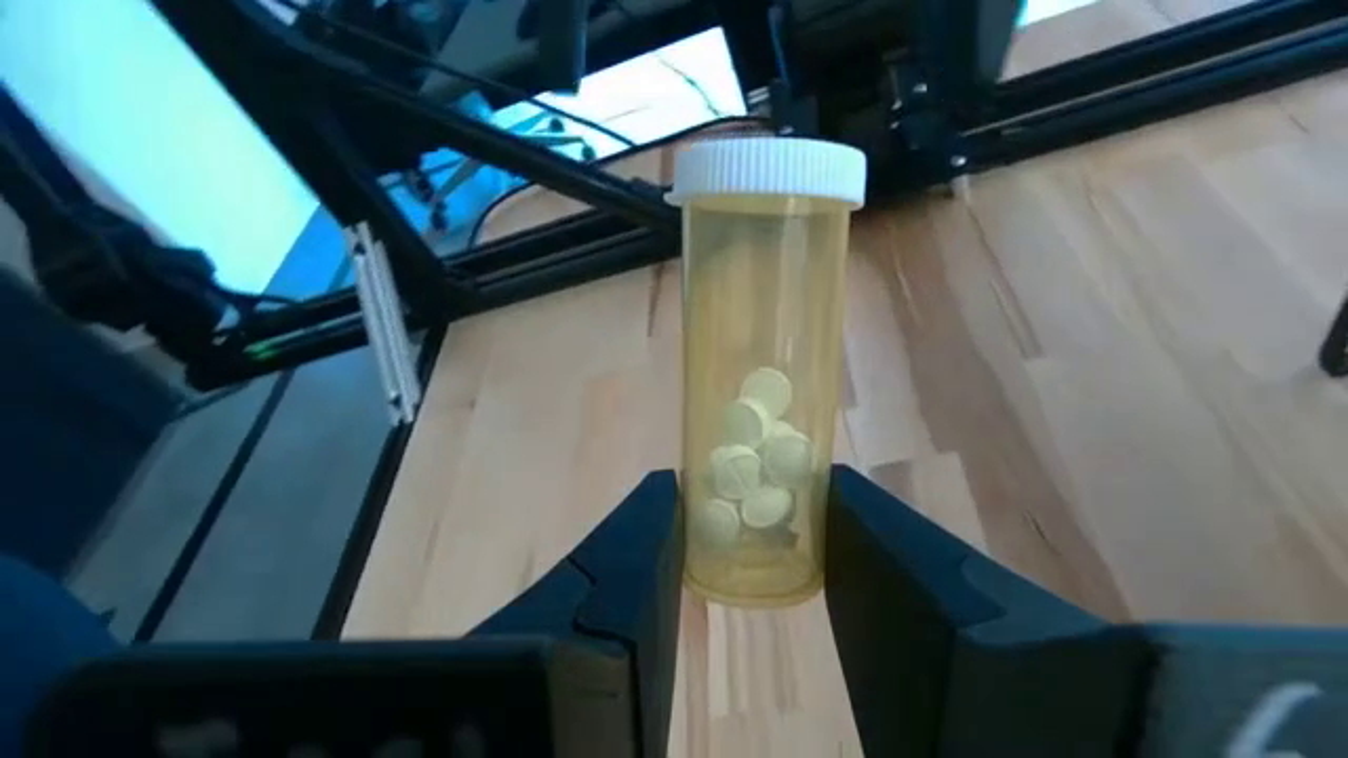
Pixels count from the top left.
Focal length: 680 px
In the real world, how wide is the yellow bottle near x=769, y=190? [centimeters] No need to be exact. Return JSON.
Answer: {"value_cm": 2}
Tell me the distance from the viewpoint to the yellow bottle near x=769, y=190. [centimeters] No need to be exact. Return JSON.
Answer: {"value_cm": 9}
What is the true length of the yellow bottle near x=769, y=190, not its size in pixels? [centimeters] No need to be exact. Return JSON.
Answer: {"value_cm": 6}
